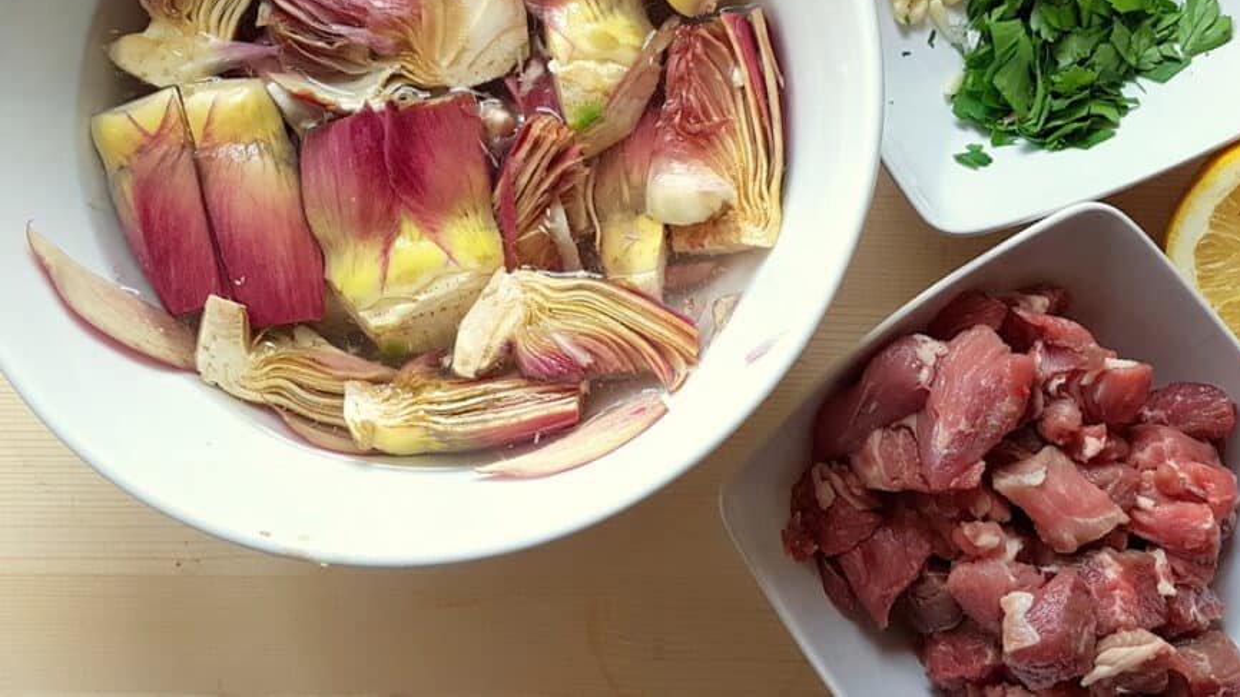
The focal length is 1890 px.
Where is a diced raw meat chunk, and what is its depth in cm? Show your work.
Location: (971, 407)
Edges: (934, 490), (997, 335)
Apparent span = √((997 − 934)² + (490 − 335)²) = 167 px
True span ≈ 3.7 cm
Distance = focal length × true span / apparent span = 1890 × 3.7 / 167 = 41.9 cm
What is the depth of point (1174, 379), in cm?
45.6
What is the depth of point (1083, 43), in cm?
46.5
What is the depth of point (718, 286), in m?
0.411
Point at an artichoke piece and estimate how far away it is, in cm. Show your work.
Location: (394, 27)
Edges: (259, 22), (527, 33)
Apparent span = √((527 − 259)² + (33 − 22)²) = 268 px
True span ≈ 5.7 cm
Distance = focal length × true span / apparent span = 1890 × 5.7 / 268 = 40.2 cm
